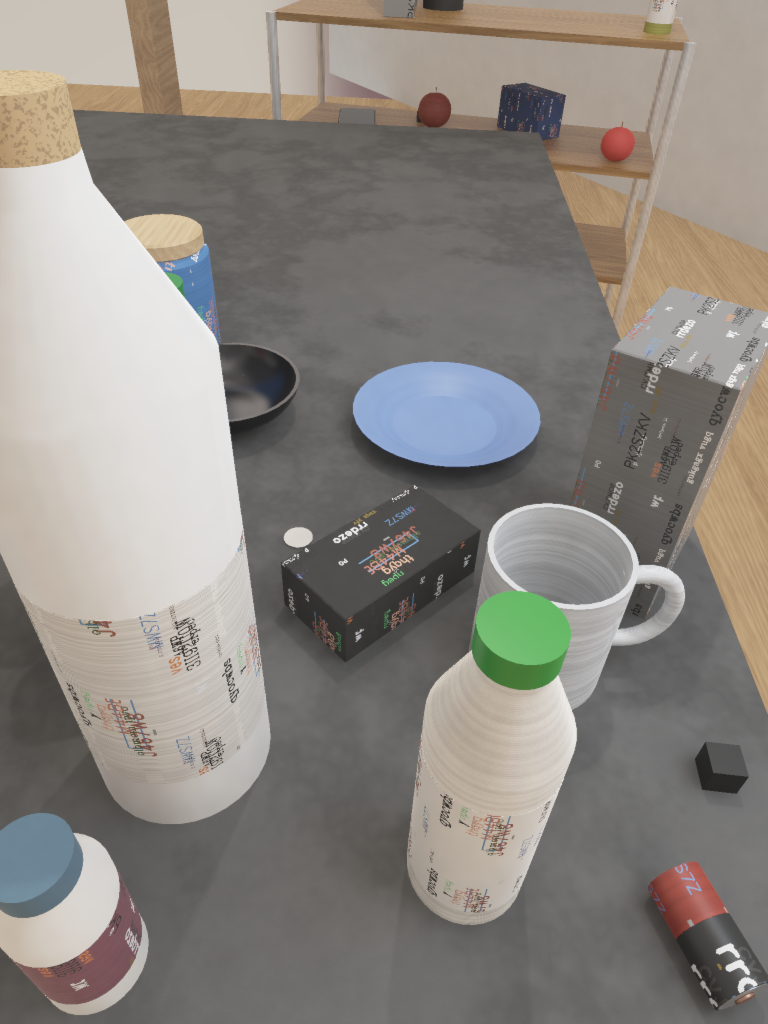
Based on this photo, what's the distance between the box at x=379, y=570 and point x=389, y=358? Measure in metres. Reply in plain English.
0.326 m or so.
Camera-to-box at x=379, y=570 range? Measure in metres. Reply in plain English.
Around 0.432 m.
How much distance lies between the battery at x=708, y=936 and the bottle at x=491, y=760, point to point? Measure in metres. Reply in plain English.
About 0.151 m, straight-line.
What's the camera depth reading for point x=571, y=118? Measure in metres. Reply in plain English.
The depth is 3.157 m.
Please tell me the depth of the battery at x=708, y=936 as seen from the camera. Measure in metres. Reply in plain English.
Looks like 0.301 m.
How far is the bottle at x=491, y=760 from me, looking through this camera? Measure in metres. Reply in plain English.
Its depth is about 0.240 m.
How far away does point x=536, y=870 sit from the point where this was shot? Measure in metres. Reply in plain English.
About 0.343 m.
